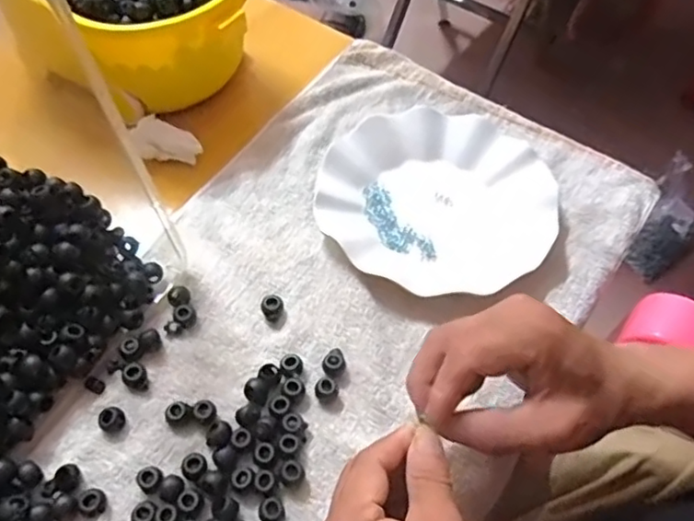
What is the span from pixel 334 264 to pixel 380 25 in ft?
3.91

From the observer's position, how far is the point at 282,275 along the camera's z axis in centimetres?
46.7

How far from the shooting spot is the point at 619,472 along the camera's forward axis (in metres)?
0.43

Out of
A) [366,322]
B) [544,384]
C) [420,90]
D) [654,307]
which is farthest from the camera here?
[420,90]

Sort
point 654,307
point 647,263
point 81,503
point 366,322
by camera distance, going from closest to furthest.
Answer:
point 81,503 → point 366,322 → point 654,307 → point 647,263

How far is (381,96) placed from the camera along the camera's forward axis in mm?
583

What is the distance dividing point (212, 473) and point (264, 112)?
1.198 feet

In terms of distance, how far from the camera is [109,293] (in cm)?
42.3

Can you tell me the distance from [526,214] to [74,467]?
37.1 centimetres

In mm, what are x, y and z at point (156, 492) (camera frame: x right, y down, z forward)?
(-111, 135, 367)

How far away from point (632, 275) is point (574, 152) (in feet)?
2.35

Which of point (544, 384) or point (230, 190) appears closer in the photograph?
point (544, 384)

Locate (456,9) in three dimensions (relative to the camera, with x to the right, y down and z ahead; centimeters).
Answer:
(25.1, -57.8, 145.4)

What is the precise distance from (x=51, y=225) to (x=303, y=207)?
18.3 centimetres

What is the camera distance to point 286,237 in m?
0.49

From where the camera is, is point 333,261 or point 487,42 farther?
point 487,42

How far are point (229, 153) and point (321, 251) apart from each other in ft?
0.59

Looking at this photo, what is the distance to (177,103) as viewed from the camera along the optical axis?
538 mm

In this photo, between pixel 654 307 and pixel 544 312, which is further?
pixel 654 307

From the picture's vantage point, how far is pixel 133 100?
0.53 metres

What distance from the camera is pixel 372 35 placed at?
1526 mm

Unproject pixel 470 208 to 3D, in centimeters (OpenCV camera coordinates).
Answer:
(9.9, -4.2, 50.5)

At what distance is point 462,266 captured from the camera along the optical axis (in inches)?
18.44
